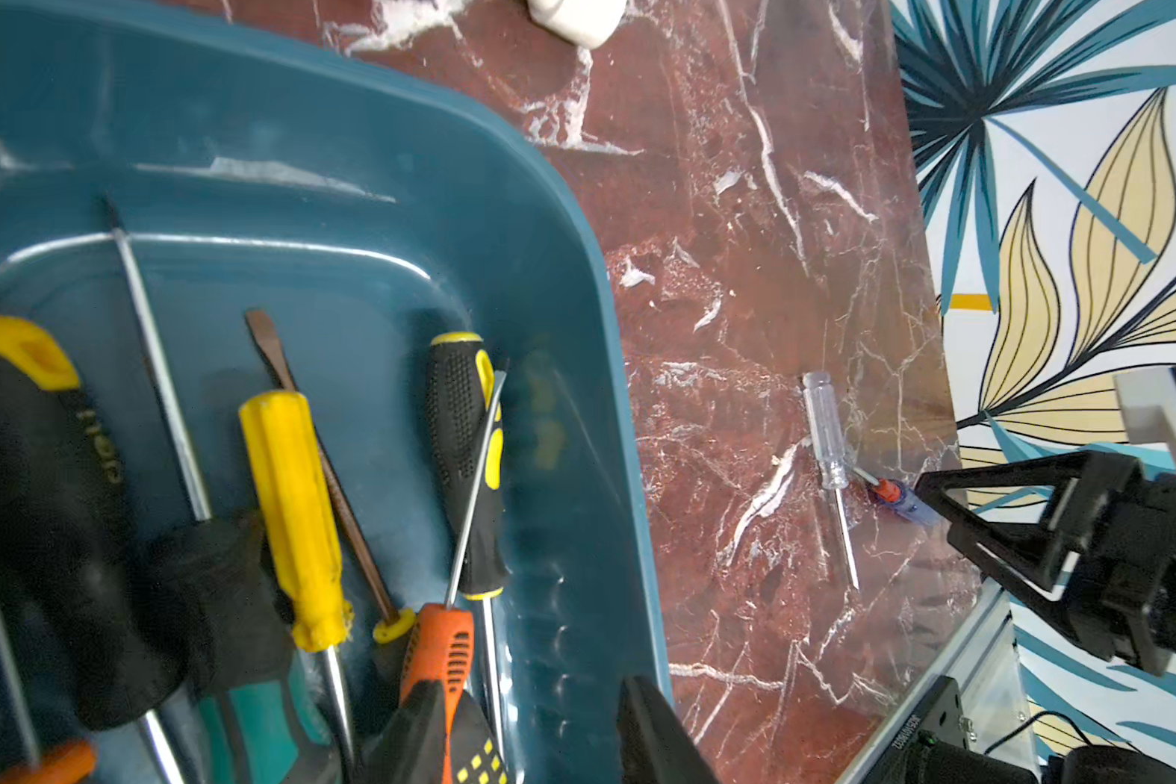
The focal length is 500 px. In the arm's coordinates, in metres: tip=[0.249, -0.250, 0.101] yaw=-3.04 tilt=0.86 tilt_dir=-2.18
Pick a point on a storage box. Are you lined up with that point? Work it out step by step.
Storage box: at (358, 122)
Where the gripper would land if it went straight down: (413, 635)
Error right in the picture ≈ -0.027 m
Error up in the picture ≈ 0.118 m
Picture right, in the arm's axes = (cos(yaw), sin(yaw)) = (cos(-3.04), sin(-3.04)) = (-0.995, -0.101)
Picture up, in the arm's axes = (-sin(yaw), cos(yaw)) = (0.101, -0.995)
Move = error right × picture right + error up × picture up = -0.027 × (-0.995, -0.101) + 0.118 × (0.101, -0.995) = (0.039, -0.115) m
New position = tip + move = (0.249, -0.250) + (0.039, -0.115) = (0.288, -0.365) m
Length of the move = √(0.039² + (-0.115)²) = 0.121 m
Lined up (within 0.02 m)? 0.121 ≥ 0.02, so no
